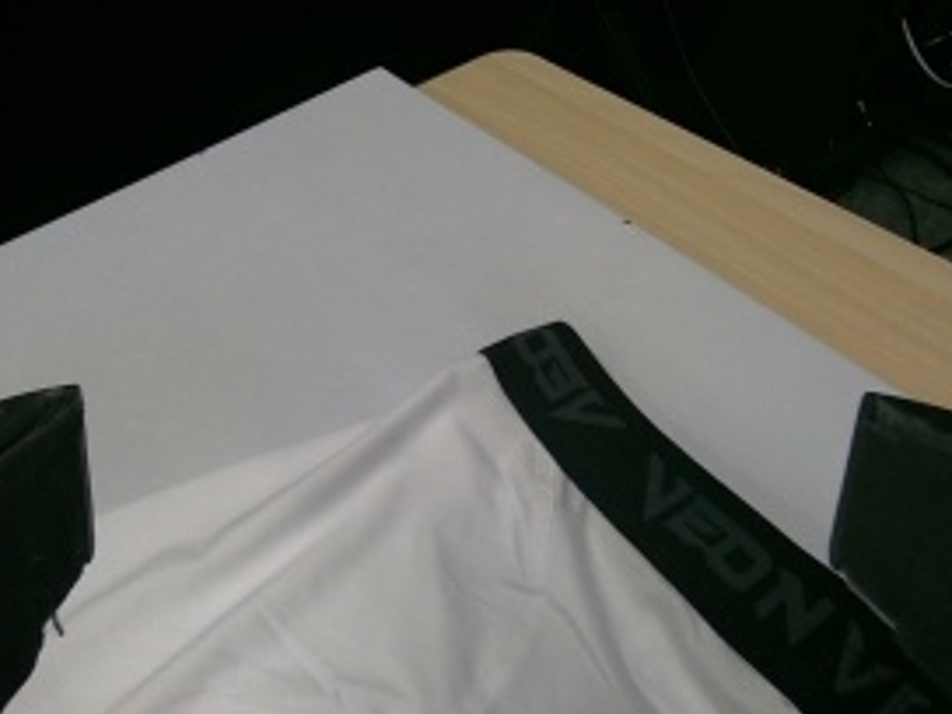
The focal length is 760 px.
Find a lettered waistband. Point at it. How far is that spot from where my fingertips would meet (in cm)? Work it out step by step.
Where the fingertips would meet: at (444, 398), depth ≈ 11.2 cm
Lettered waistband: at (694, 530), depth ≈ 22.9 cm
Ahead = object depth − fingertip depth = 22.9 − 11.2 = 11.7 cm
Right of the fingertips ≈ 8.5 cm
Down from the fingertips ≈ 4.7 cm
Total distance = √(ahead² + right² + down²) = √(11.7² + 8.5² + 4.7²) = 15.2 cm
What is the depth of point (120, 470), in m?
0.288
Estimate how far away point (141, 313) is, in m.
0.348
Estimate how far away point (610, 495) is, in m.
0.245
